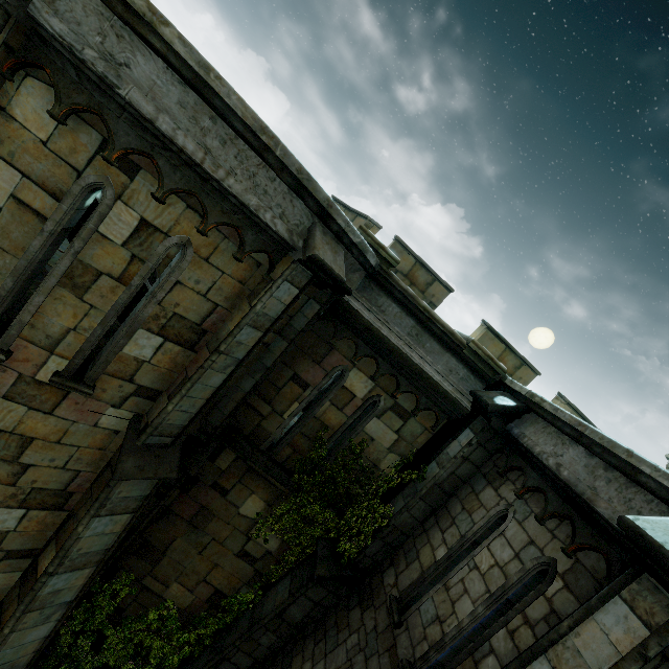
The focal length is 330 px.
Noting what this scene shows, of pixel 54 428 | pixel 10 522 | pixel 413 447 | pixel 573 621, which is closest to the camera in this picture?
pixel 573 621

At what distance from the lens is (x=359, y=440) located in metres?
7.09

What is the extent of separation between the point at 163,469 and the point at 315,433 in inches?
112

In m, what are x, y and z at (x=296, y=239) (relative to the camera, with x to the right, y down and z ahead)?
(-0.53, -1.32, 4.67)

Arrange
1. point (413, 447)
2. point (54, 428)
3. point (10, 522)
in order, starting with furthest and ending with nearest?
point (413, 447)
point (10, 522)
point (54, 428)

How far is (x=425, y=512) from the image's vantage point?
6.27 meters

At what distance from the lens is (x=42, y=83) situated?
136 inches

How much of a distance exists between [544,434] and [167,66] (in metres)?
6.87

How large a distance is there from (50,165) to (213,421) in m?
4.59

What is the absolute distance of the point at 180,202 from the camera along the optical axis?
13.4 ft

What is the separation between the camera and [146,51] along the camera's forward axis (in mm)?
3295

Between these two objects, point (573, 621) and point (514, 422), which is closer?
point (573, 621)

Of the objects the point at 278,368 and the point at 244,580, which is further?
the point at 244,580

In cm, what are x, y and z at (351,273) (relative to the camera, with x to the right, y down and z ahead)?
(30, -108, 589)

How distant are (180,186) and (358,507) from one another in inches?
274

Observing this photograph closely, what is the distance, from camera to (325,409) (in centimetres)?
695

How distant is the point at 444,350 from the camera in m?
6.65

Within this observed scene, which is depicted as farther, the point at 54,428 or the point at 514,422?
the point at 514,422

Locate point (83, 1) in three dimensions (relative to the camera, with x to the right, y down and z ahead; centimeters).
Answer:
(-234, -310, 312)

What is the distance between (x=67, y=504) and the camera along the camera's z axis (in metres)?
5.50

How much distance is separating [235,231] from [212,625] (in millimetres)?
8210

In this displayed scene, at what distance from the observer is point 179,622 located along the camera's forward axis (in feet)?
24.2

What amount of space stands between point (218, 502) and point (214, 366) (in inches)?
145
